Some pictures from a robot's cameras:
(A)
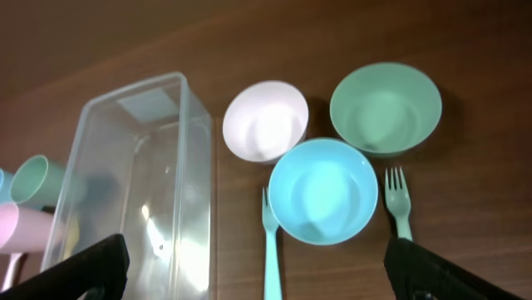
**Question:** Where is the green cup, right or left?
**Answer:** Left.

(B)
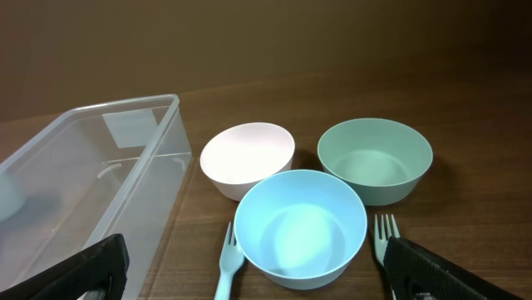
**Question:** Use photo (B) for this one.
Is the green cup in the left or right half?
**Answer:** Right.

